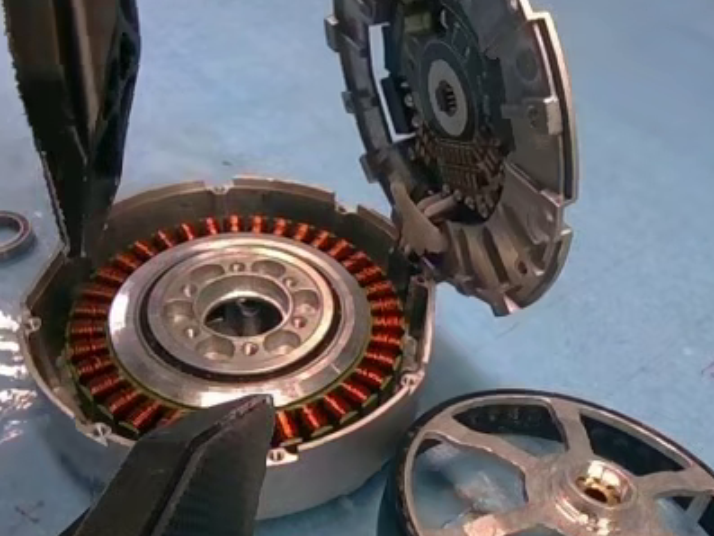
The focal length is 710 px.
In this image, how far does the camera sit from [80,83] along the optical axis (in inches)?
5.17

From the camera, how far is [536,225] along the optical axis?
0.13 meters

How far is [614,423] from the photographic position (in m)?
0.18

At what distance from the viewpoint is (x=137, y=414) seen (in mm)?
158

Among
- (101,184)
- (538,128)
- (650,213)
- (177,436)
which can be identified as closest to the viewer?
(177,436)

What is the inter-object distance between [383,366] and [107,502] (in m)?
0.11

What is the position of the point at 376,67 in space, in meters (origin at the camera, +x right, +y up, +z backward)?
(0.005, 0.050, -0.182)

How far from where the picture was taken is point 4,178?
0.26 metres

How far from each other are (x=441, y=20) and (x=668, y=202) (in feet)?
0.62

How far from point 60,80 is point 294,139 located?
0.17 meters

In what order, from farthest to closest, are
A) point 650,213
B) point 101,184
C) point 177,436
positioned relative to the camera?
point 650,213 → point 101,184 → point 177,436

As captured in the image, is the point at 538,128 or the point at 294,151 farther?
the point at 294,151

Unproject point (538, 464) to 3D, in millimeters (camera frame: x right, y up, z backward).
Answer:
(41, -45, -155)

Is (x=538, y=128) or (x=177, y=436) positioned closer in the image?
(x=177, y=436)

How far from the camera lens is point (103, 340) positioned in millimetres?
172

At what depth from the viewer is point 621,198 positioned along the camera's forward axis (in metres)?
0.29

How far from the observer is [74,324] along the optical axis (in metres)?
0.17

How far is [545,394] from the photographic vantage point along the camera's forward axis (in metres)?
0.18

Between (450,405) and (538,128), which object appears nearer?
(538,128)

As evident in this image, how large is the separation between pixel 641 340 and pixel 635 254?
0.159 feet

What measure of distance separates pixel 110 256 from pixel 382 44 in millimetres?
89

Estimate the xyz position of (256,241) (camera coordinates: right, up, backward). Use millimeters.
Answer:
(-27, 7, -199)

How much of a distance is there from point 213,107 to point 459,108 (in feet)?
0.59
